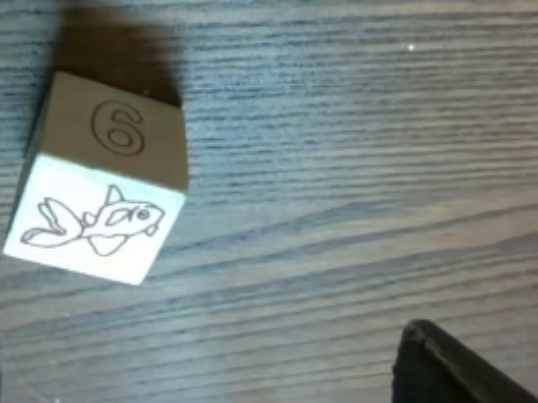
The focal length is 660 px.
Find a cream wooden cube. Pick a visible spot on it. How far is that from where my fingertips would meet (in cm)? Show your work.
Where the fingertips would meet: pixel (192, 355), depth ~ 9.5 cm
Cream wooden cube: pixel (102, 190), depth ~ 12.9 cm
Ahead = object depth - fingertip depth = 12.9 - 9.5 = 3.4 cm
Right of the fingertips ~ -1.8 cm
Down from the fingertips ~ -2.0 cm
Total distance = sqrt(ahead**2 + right**2 + down**2) = sqrt(3.4**2 + (-1.8)**2 + (-2.0)**2) = 4.3 cm
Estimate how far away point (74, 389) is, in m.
0.216
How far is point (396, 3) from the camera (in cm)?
14.1
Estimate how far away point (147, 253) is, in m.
0.142
